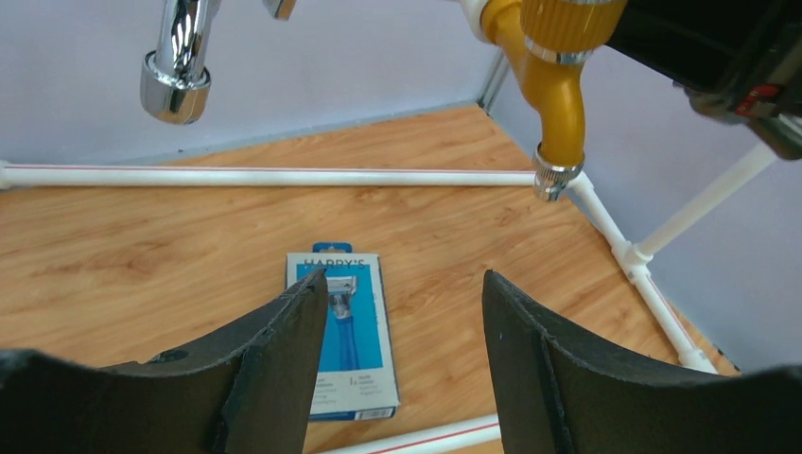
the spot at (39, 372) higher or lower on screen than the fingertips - lower
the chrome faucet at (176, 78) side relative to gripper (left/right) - left
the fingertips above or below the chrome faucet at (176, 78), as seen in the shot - below
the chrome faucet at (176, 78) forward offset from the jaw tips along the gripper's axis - 6.4 cm
